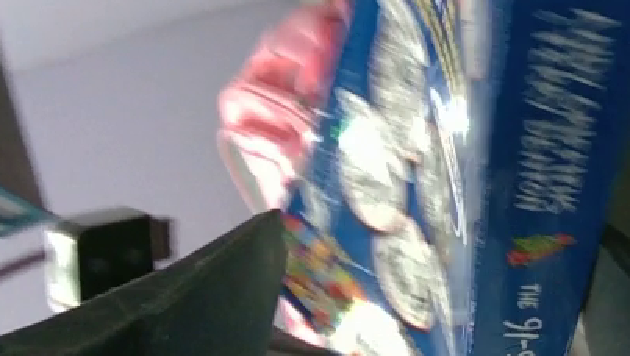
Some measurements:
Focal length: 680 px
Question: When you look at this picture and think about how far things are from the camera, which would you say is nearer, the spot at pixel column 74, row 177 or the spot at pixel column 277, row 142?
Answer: The spot at pixel column 277, row 142.

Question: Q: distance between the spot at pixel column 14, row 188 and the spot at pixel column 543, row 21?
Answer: 47.9 cm.

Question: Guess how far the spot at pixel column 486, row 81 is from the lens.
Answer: 9.8 cm.

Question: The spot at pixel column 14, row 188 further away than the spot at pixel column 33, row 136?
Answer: No.

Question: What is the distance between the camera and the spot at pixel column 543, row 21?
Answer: 9.0 cm.

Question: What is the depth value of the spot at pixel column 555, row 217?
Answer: 11.2 cm.

